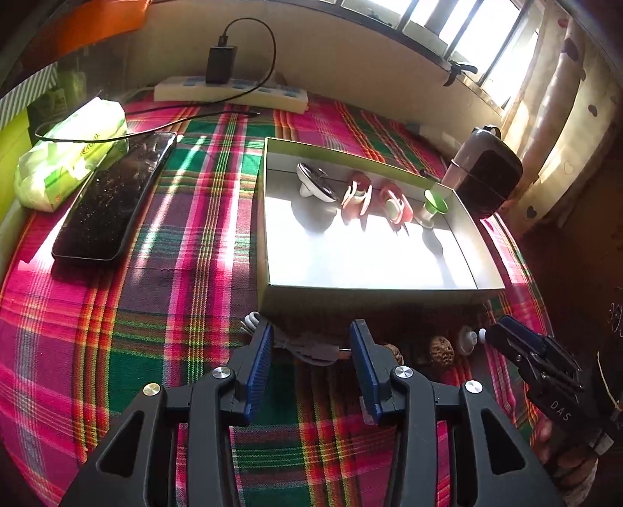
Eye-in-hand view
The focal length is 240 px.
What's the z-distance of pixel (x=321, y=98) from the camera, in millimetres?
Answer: 413 mm
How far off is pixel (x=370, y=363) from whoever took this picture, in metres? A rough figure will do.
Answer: 0.08 m
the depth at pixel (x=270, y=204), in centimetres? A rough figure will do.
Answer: 19 cm
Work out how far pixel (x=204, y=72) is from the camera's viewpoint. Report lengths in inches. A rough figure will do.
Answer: 13 in
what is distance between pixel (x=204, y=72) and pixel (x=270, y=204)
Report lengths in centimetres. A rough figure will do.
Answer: 40 cm
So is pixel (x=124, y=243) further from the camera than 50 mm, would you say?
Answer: yes
